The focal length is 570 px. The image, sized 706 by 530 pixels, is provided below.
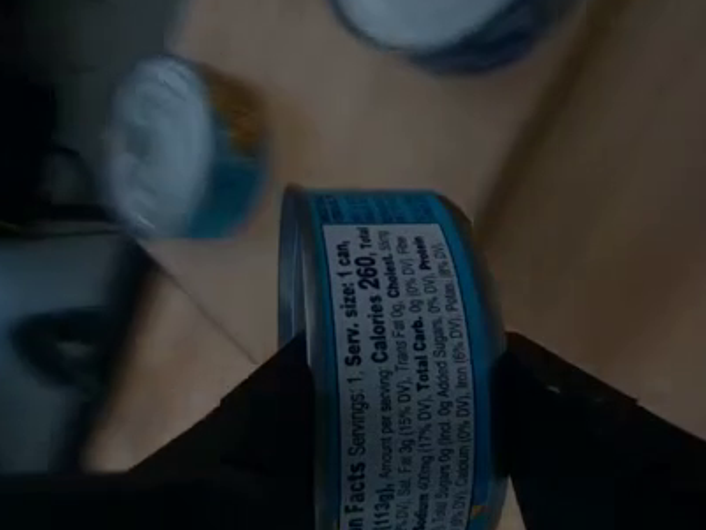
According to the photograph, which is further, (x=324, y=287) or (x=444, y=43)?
(x=444, y=43)

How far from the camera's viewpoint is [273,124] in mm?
262

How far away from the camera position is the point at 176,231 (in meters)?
0.266

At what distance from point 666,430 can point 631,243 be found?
159 mm

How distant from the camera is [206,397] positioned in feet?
1.183

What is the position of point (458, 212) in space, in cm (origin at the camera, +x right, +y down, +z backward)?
(2.1, -1.0, -11.1)

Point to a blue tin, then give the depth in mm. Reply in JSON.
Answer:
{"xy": [393, 390], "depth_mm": 87}

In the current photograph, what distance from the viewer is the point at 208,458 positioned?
61 millimetres

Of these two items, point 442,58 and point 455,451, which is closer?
point 455,451

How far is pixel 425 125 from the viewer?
21.4cm

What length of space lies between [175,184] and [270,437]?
0.215m

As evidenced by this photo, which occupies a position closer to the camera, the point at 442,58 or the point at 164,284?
the point at 442,58

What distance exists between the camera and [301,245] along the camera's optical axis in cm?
10.1

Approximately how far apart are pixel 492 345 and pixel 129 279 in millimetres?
350

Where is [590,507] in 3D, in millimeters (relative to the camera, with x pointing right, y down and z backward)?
(28, 29, -67)

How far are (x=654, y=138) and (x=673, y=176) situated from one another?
16mm

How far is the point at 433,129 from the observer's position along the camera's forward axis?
0.694 ft

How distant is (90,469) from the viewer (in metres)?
0.450
